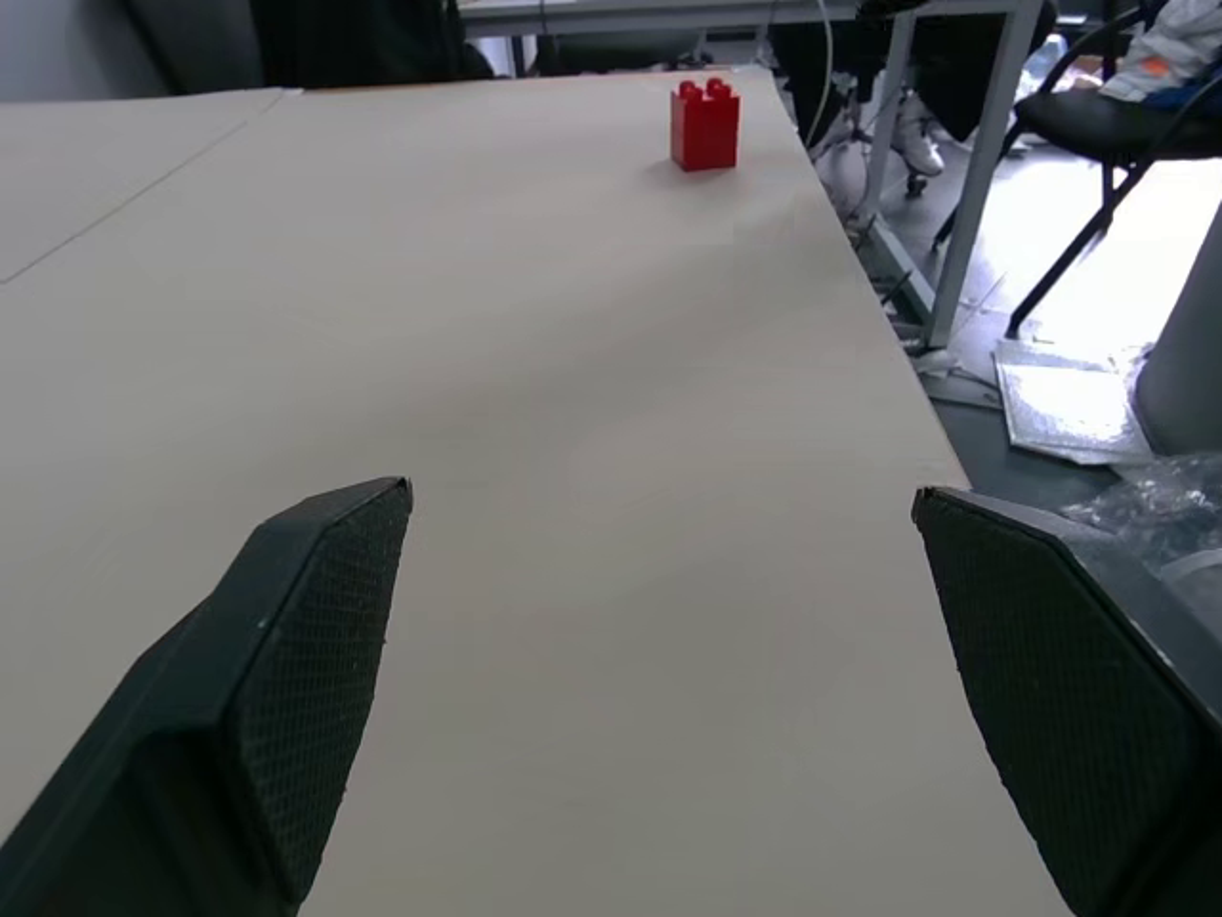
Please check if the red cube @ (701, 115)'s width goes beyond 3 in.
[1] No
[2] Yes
[1]
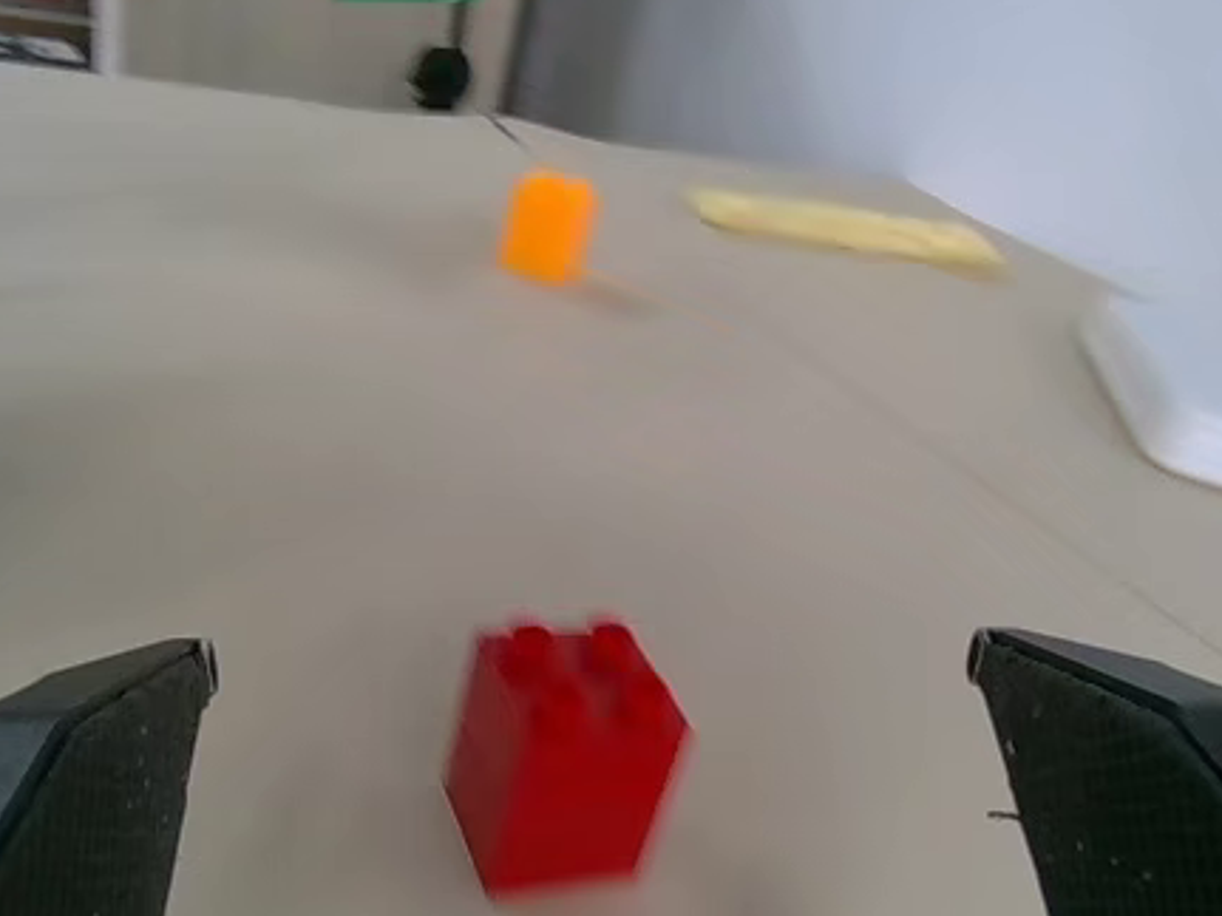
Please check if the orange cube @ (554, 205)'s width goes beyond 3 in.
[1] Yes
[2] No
[2]
